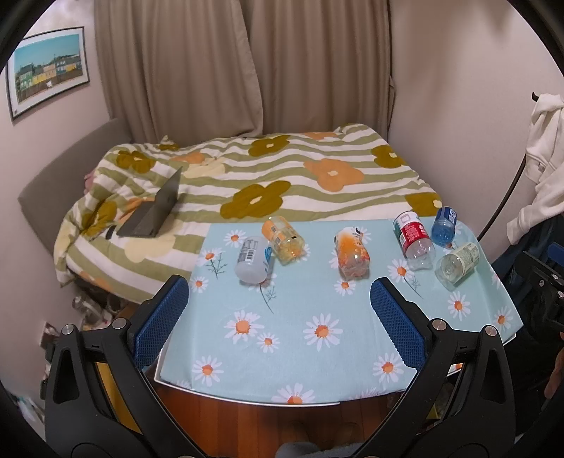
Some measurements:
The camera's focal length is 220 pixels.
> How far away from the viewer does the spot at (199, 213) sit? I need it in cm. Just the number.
87.0
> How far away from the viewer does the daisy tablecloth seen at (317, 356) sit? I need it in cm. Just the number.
28.4
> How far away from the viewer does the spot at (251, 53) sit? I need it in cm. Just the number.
112.6
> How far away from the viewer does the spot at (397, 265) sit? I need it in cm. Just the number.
39.9
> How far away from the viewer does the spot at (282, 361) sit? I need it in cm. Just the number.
28.2
